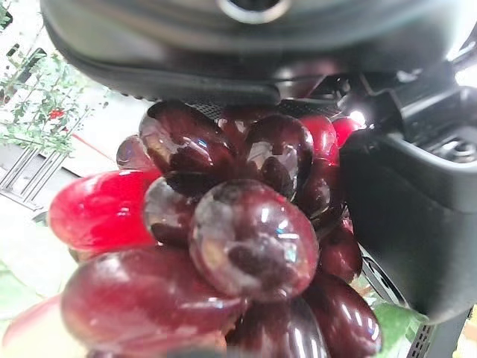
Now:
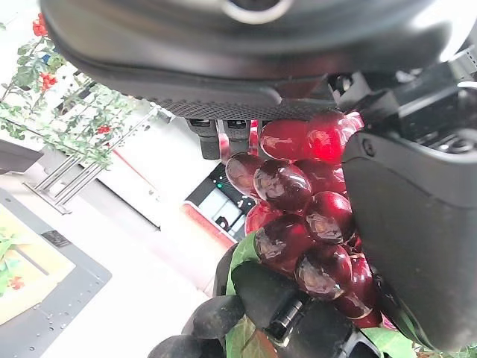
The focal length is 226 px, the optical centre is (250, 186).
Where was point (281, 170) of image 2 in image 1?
moved
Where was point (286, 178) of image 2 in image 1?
moved
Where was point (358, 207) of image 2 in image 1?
on the gripper
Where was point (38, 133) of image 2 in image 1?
out of view
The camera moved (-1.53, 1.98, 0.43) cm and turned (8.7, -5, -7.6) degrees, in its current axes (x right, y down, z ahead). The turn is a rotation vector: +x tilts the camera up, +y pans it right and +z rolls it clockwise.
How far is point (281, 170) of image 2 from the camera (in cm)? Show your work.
In image 1: it moved, so can't triangulate
Depth ≈ 9.3 cm
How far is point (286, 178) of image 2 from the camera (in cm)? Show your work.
In image 1: it moved, so can't triangulate
Depth ≈ 9.2 cm
